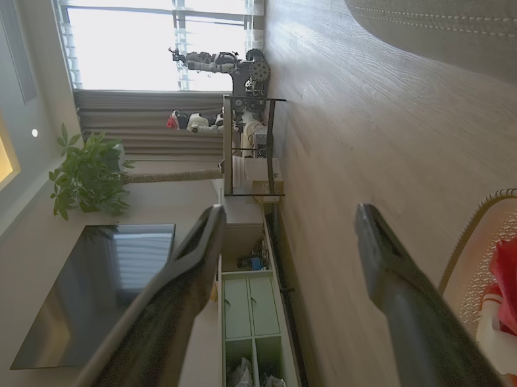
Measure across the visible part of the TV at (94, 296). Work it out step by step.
Real span ~ 114.3 cm
Edges: (54, 367), (136, 225)
Apparent span = sqrt((136 - 54)**2 + (367 - 225)**2) = 164 px
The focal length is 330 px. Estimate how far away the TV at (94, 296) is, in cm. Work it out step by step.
Distance = focal length * real span / apparent span = 330 * 114.3 / 164 = 230.0 cm
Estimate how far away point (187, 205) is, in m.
3.151
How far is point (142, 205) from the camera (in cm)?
315.8
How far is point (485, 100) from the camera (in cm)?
60.6
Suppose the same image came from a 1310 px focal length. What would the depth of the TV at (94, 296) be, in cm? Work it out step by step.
Distance = focal length * real span / apparent span = 1310 * 114.3 / 164 = 913.0 cm
